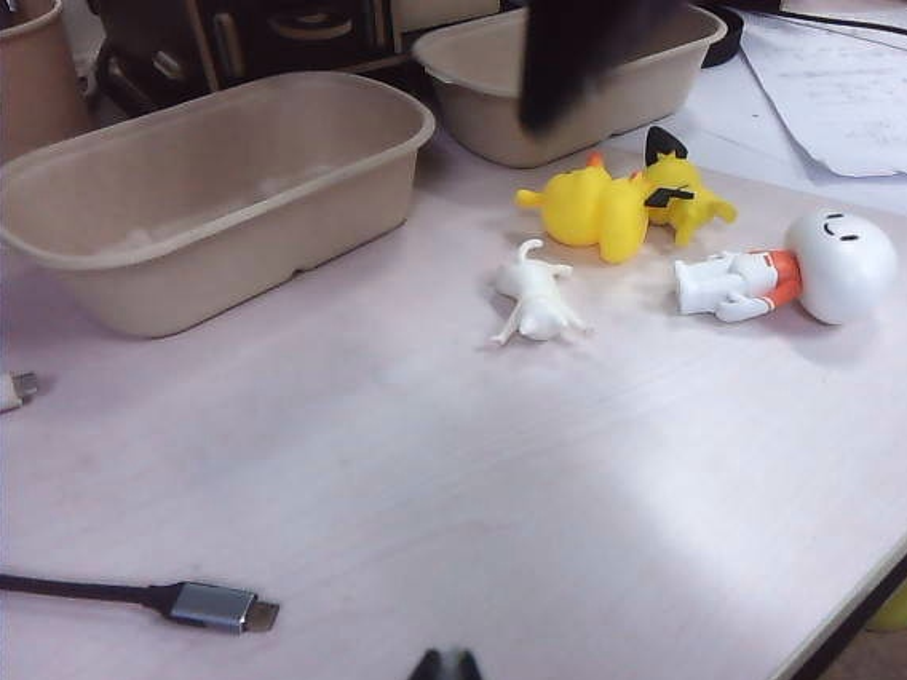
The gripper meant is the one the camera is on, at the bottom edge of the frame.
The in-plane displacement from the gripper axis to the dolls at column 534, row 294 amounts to 12 mm right and 37 mm down.
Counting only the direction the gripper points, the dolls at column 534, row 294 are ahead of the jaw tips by 226 mm.
